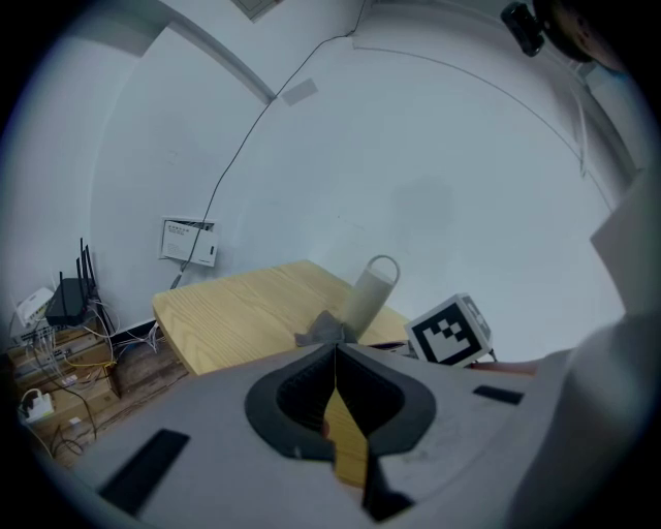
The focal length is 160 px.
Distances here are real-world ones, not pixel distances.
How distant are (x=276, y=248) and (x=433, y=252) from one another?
73.5 cm

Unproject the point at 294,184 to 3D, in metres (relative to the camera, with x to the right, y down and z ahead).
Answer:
(-0.182, -0.394, 0.709)

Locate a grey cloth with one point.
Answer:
(326, 329)

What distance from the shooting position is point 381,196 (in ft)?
1.973

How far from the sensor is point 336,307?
454mm

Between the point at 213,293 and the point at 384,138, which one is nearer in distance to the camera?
the point at 213,293

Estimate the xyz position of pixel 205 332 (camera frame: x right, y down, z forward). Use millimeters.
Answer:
(-197, 106, 191)

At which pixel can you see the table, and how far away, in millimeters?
(248, 309), 285 millimeters

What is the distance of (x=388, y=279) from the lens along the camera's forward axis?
0.778ft

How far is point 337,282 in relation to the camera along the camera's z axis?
2.092 ft

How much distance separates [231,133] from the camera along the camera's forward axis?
0.566 metres

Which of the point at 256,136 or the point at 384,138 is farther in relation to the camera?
the point at 256,136

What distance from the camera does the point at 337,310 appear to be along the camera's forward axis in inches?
17.35

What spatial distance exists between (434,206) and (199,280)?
1.309 m

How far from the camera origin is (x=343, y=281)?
683 mm

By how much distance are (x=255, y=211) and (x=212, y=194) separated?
26.0 centimetres

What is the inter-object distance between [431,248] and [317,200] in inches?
21.01

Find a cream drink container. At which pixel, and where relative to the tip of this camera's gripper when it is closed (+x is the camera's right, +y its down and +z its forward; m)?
[371,291], offset (0.052, -0.011, 0.121)

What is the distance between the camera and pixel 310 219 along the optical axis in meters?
0.709

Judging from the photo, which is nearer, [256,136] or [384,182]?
[384,182]
